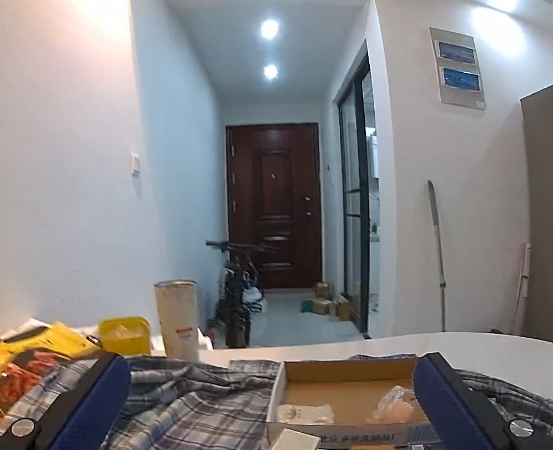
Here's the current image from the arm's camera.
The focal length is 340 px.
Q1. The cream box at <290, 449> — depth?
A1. About 28 centimetres

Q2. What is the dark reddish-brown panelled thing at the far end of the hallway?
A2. A closed door

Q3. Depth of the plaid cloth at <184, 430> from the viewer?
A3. About 39 centimetres

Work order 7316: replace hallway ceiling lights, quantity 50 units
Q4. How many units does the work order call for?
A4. 50 units

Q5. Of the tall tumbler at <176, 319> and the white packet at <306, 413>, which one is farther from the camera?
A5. The tall tumbler

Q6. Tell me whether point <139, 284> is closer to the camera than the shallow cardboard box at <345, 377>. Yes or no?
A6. No

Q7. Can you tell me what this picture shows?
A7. A table with a plaid cloth, an open cardboard box and a tall cylindrical container stands in front of a hallway with a bicycle and a dark wooden door.

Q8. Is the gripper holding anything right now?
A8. No, it appears to be empty

